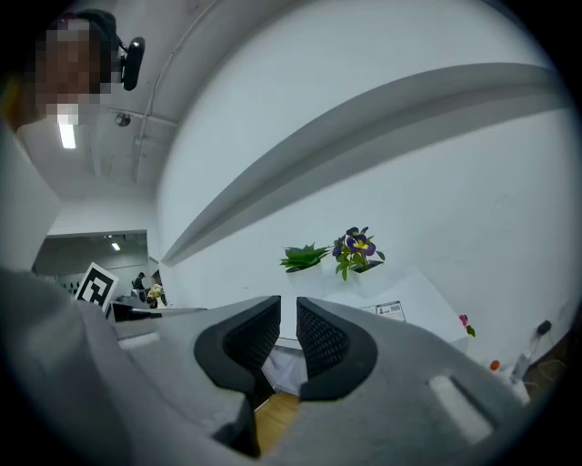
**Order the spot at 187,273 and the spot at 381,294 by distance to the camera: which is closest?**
spot at 381,294

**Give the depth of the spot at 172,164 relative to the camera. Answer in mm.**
1193

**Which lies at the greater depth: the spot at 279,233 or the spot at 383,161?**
spot at 279,233

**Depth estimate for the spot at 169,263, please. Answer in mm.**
1946

